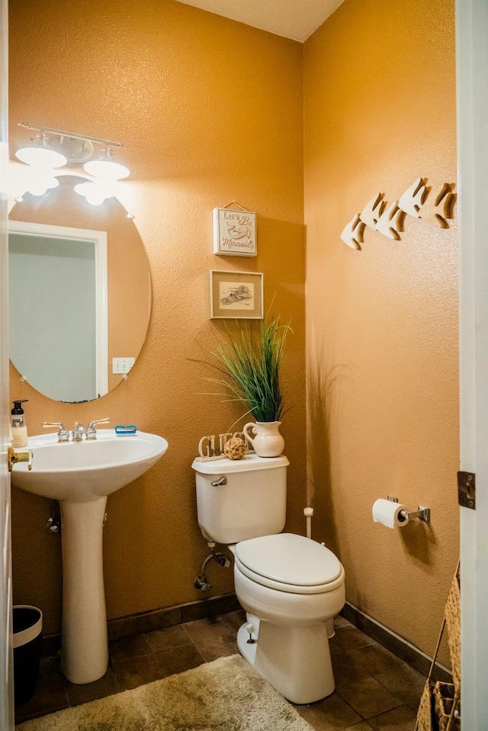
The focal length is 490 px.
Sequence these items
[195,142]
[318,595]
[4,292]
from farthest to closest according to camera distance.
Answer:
1. [195,142]
2. [318,595]
3. [4,292]

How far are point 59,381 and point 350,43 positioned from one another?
198 cm

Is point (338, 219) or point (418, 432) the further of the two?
point (338, 219)

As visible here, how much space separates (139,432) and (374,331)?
3.63 ft

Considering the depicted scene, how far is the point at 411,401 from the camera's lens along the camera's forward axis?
193 centimetres

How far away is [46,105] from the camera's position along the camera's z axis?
2.03 meters

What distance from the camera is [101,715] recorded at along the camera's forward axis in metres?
1.66

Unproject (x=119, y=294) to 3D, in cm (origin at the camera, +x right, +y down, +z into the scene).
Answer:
(-55, -31, 218)

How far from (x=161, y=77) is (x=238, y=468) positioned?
181 cm

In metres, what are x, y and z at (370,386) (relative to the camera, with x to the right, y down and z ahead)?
(0.55, 0.09, 2.15)

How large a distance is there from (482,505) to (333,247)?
5.53 ft

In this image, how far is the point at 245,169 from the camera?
2.46 metres

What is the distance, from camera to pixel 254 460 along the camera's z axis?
223cm

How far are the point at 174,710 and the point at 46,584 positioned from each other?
2.36ft

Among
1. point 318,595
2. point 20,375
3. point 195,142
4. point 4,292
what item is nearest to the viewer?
point 4,292

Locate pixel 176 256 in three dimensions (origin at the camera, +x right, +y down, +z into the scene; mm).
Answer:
(-315, -507, 2301)

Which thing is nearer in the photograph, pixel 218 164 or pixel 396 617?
pixel 396 617

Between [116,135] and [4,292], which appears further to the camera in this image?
[116,135]

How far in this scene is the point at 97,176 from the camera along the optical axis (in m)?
2.08

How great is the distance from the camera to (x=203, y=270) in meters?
2.36

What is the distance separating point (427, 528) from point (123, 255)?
66.1 inches

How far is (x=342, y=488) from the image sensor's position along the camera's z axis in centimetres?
234

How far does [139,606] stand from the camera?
2.21m
